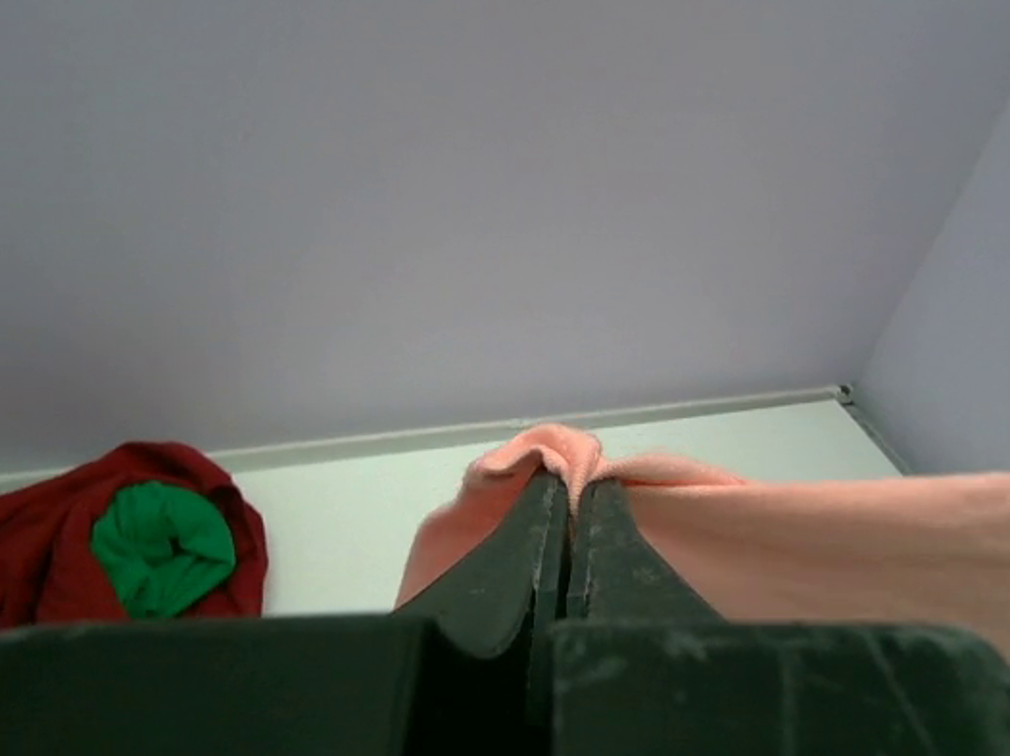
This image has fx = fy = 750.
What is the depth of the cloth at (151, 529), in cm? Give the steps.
Physical size ≈ 11.5 cm
Opposite edges: (123, 487), (197, 597)
Apparent size = √((197 − 123)² + (597 − 487)²) = 133 px
Depth = focal length × physical size ÷ apparent size = 750 × 11.5 ÷ 133 = 64.8 cm
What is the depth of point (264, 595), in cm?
68.9
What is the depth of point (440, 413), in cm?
91.1
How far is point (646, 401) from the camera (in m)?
1.037
